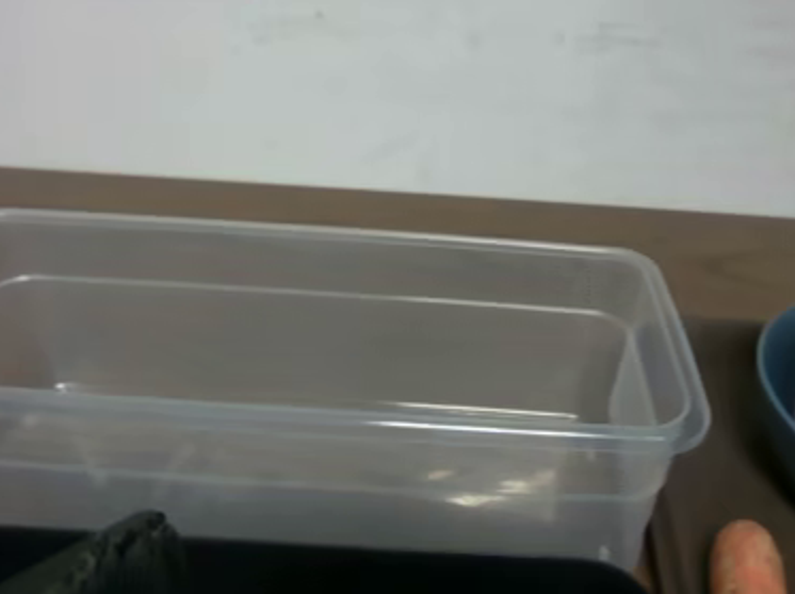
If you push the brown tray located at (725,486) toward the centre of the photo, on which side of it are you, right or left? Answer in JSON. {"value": "right"}
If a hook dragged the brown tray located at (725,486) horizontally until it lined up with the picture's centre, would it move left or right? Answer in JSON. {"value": "left"}
